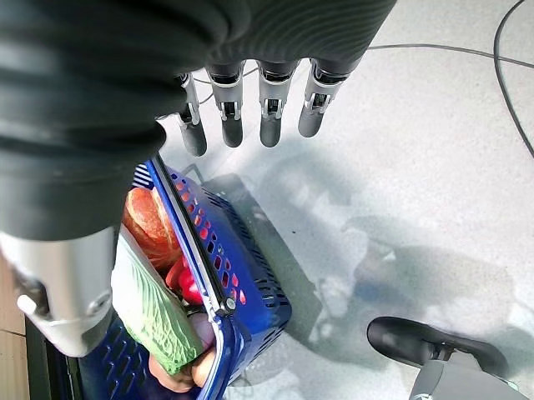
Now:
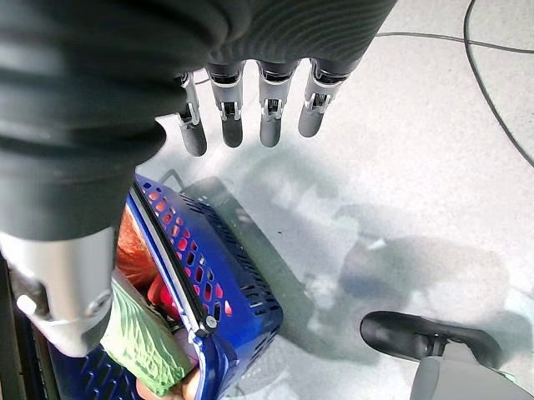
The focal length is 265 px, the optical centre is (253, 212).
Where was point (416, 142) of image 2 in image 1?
[438, 153]
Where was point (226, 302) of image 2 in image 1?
[241, 291]
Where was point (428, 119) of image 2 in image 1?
[452, 131]
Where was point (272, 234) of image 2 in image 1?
[286, 233]
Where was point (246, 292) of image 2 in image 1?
[259, 285]
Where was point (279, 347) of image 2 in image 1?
[284, 343]
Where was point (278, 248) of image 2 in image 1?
[291, 247]
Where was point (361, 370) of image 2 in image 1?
[365, 372]
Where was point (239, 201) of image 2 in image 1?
[256, 198]
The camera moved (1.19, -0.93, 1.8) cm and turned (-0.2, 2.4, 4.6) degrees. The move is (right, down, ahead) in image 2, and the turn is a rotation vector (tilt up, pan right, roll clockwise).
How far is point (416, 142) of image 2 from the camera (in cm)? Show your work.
Match in image 1: (438, 153)
Lens distortion: small
Without the rotation = (438, 153) rotated by (0.2, -2.4, -4.6) degrees = (417, 140)
Shift in y = 140 - 142 = -2 px, too small to triangulate
Depth ~ 51.8 cm
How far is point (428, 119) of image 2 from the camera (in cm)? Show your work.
Match in image 1: (452, 131)
Lens distortion: small
Without the rotation = (452, 131) rotated by (0.2, -2.4, -4.6) degrees = (429, 118)
Shift in x = 429 - 428 = 1 px, too small to triangulate
Depth ~ 51.5 cm
